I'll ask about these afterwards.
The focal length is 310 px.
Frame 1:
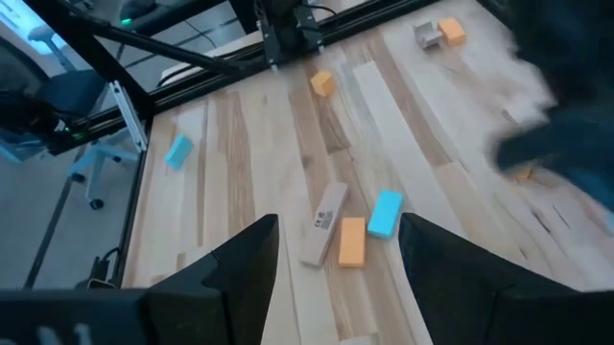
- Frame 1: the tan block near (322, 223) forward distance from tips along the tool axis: 27.2 centimetres
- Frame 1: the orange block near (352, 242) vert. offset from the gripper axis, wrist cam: Down 15.9 centimetres
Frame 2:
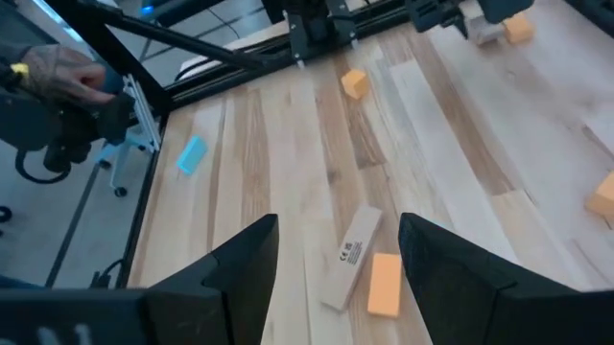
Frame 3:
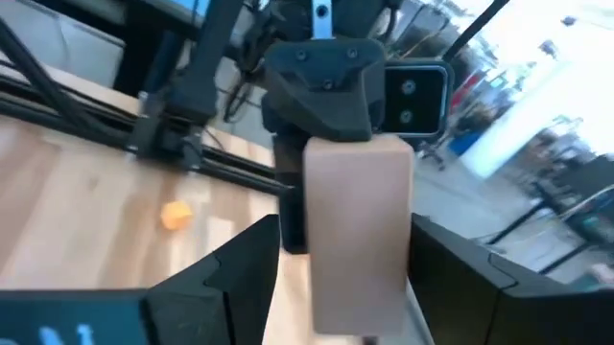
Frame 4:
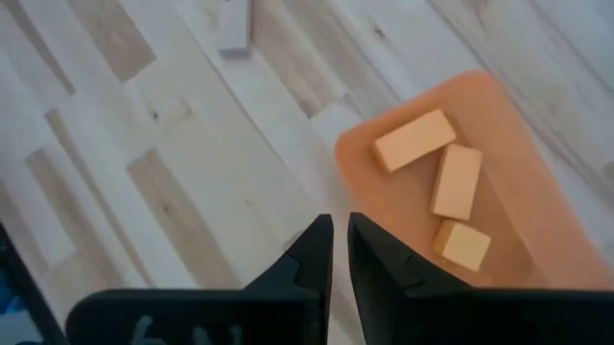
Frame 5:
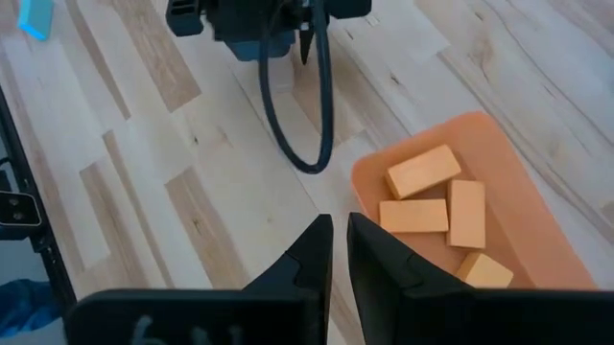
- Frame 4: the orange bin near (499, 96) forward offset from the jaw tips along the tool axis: 19.3 centimetres
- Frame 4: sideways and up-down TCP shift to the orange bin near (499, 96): Right 16.1 centimetres; up 2.5 centimetres
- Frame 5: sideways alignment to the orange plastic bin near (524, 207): Right 19.3 centimetres
